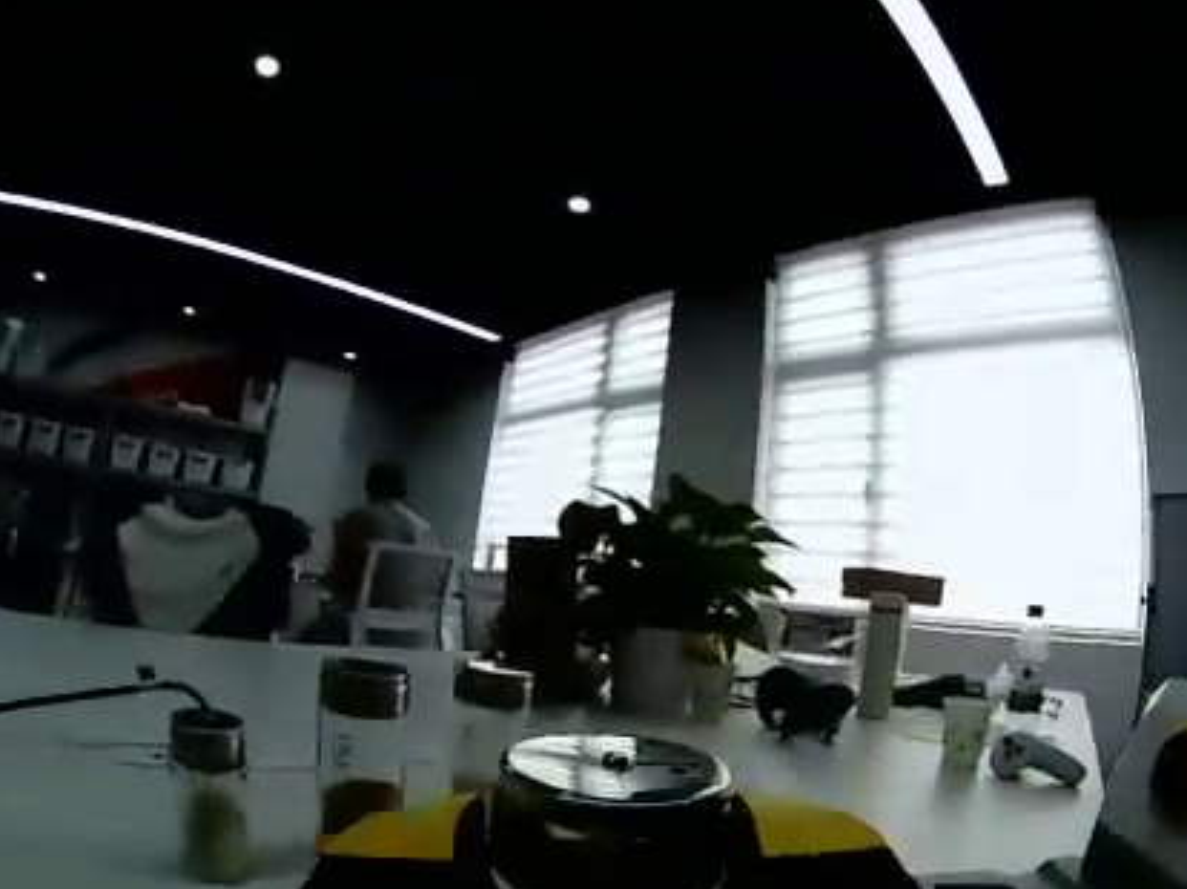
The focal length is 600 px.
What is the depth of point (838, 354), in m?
2.50
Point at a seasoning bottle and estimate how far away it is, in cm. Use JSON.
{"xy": [205, 735], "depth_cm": 23.5}
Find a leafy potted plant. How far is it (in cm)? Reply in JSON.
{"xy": [678, 566], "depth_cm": 89.3}
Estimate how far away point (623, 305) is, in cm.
352.7
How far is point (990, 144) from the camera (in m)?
1.46
